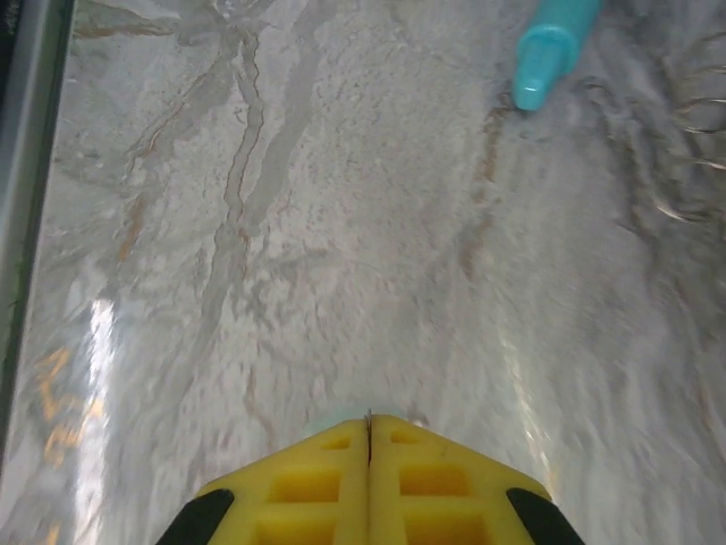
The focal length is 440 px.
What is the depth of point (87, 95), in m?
0.190
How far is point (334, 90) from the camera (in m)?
0.217
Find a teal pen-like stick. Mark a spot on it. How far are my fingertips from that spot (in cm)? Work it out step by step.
Where the fingertips would meet: at (369, 440), depth ≈ 9.3 cm
Teal pen-like stick: at (560, 25), depth ≈ 22.5 cm
Ahead = object depth - fingertip depth = 22.5 - 9.3 = 13.2 cm
Right of the fingertips ≈ 9.9 cm
Down from the fingertips ≈ -16.2 cm
Total distance = sqrt(ahead^2 + right^2 + down^2) = sqrt(13.2^2 + 9.9^2 + (-16.2)^2) = 23.1 cm
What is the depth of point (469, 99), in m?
0.232
